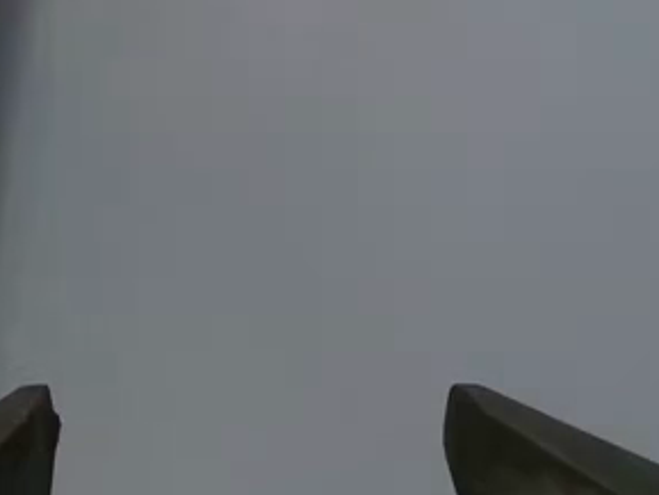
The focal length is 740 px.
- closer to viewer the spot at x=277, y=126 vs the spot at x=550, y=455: the spot at x=550, y=455
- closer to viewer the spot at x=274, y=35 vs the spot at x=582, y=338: the spot at x=582, y=338
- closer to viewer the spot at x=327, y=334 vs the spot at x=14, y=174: the spot at x=327, y=334
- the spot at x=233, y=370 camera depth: 219 millimetres
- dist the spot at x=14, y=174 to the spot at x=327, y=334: 150 millimetres
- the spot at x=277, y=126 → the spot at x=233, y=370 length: 90 millimetres
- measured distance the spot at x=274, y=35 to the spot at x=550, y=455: 225 millimetres
